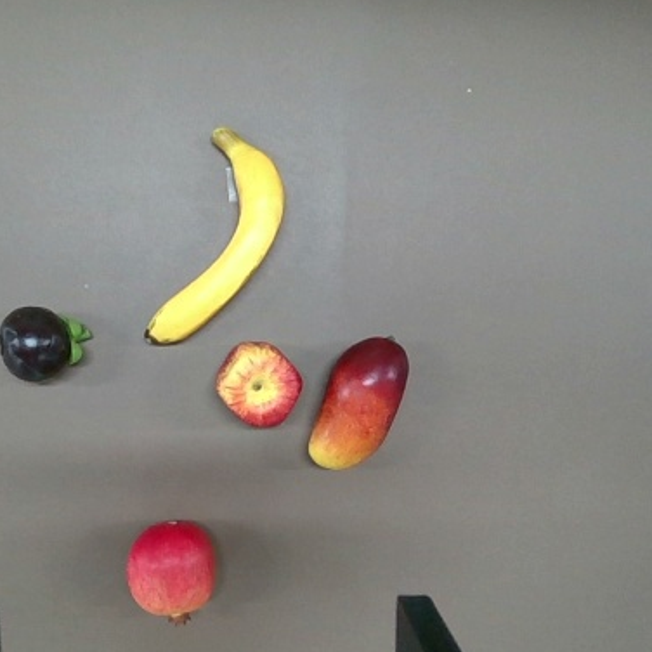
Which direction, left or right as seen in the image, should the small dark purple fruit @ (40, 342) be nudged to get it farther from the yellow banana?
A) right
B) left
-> B
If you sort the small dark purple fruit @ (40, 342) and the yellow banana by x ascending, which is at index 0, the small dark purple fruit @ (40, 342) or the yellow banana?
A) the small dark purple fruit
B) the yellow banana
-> A
